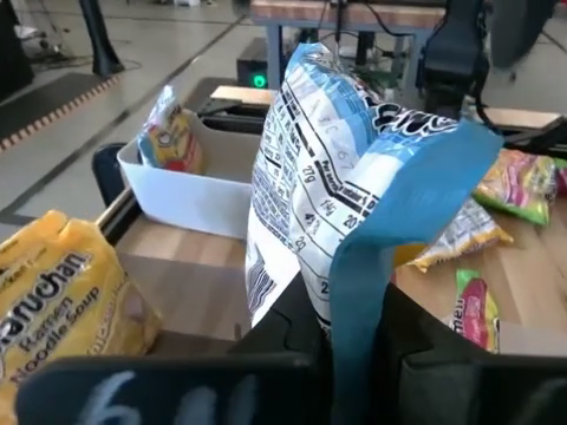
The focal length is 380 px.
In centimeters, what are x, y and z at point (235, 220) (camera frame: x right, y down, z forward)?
(-4.7, 0.8, 38.2)

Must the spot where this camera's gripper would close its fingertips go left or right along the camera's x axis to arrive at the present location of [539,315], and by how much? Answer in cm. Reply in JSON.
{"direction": "right", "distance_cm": 21.8}

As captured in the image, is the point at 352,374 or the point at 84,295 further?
the point at 84,295

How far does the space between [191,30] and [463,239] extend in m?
4.653

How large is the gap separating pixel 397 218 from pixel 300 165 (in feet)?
0.098

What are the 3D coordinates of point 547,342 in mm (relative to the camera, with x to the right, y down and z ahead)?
(164, 81, 226)

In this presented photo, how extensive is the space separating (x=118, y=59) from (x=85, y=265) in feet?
12.216

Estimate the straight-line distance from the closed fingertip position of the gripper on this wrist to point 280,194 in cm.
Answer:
3.1

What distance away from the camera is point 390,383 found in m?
0.061

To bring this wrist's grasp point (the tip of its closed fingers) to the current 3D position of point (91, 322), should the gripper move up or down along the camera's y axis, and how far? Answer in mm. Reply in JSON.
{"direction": "down", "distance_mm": 53}

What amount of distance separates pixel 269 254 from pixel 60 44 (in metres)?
4.363

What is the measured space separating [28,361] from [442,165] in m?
0.253

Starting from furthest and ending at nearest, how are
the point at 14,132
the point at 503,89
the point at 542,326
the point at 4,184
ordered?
the point at 503,89
the point at 14,132
the point at 4,184
the point at 542,326

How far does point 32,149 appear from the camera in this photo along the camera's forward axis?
2.334 metres

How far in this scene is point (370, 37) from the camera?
2.667 meters

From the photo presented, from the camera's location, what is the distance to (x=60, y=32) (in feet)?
12.704

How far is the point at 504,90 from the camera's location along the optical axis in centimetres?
289.4

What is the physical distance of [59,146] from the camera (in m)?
2.359

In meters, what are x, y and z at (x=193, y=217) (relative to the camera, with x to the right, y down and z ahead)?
(-0.092, 0.005, 0.399)

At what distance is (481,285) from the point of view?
218 millimetres

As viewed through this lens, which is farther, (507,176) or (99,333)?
(507,176)

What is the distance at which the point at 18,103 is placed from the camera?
2826 millimetres

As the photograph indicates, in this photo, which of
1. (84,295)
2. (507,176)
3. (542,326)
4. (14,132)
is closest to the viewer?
(84,295)

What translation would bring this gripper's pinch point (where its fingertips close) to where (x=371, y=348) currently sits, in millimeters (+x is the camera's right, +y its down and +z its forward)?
(0, 5, -39)

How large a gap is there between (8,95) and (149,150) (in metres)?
3.263

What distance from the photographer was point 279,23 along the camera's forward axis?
1.487 meters
